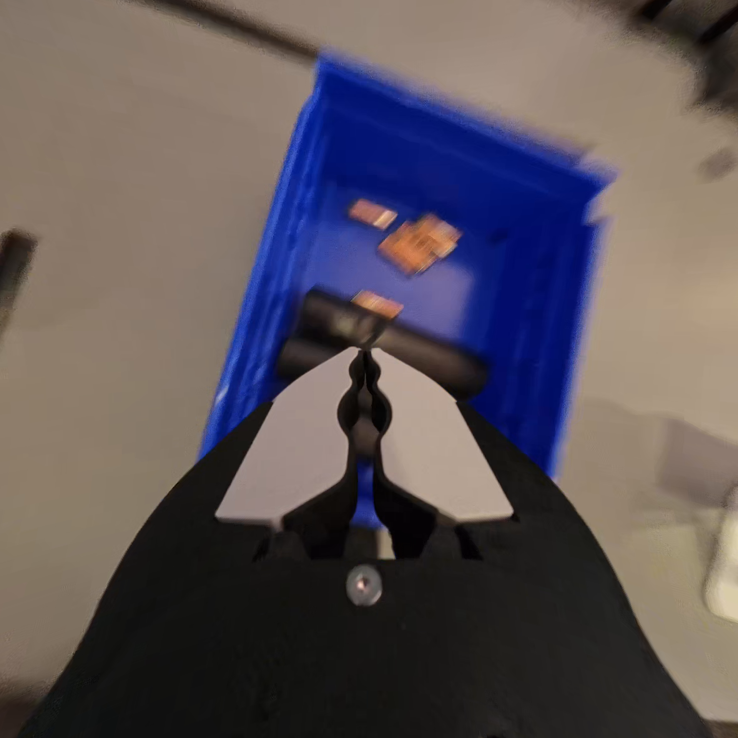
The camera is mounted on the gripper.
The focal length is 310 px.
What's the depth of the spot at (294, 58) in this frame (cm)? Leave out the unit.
28.9
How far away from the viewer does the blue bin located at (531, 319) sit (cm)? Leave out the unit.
25.8
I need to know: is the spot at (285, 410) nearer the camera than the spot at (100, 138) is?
Yes
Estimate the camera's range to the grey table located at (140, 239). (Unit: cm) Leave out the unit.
26.1
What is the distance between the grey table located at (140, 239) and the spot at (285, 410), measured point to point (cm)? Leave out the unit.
26.7
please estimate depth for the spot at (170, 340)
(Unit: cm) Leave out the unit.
26.4
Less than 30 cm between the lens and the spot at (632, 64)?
No
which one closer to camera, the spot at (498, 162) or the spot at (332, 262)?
spot at (498, 162)
